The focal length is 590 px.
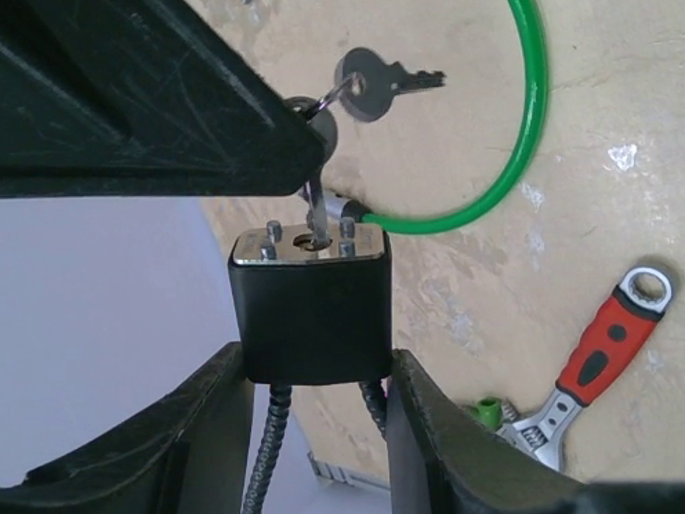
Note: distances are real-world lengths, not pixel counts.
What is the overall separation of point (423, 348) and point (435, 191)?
0.167 m

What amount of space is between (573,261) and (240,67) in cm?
36.1

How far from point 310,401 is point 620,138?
53.1cm

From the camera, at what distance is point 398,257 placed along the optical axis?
53.5 cm

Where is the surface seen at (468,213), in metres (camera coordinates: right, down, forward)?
(0.095, -0.033, 0.446)

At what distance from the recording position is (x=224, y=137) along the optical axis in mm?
106

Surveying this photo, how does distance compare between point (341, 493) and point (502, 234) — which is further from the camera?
point (341, 493)

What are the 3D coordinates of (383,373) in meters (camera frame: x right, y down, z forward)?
(0.009, 0.025, 0.129)

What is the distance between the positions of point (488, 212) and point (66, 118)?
37.1 centimetres

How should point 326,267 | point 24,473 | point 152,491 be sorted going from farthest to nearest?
point 24,473, point 326,267, point 152,491

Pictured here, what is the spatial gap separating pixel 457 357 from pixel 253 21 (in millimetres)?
354

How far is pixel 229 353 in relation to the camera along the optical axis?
0.427ft

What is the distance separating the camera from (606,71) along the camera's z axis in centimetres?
34.3

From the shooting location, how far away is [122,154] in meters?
0.103

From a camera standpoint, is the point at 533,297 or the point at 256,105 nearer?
the point at 256,105

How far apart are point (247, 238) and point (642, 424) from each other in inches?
16.06

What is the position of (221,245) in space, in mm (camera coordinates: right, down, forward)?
(-152, -15, 752)

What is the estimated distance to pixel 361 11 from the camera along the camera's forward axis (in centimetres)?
44.7

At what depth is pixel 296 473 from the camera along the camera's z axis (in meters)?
0.857

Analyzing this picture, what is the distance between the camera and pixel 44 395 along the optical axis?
654mm

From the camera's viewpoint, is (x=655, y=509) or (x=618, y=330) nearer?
(x=655, y=509)

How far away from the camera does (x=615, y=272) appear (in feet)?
1.291

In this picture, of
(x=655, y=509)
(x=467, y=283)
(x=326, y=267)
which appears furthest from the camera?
(x=467, y=283)
